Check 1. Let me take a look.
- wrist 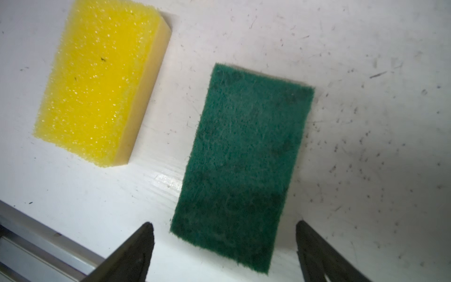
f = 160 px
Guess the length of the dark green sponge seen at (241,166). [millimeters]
116

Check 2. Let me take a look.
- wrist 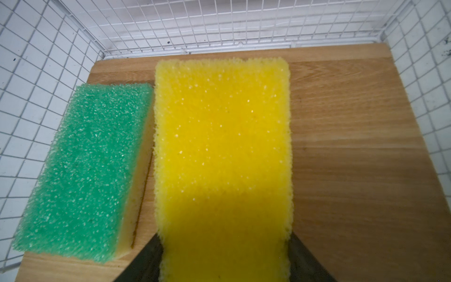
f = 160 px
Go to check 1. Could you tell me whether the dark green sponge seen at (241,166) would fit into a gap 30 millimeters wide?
no

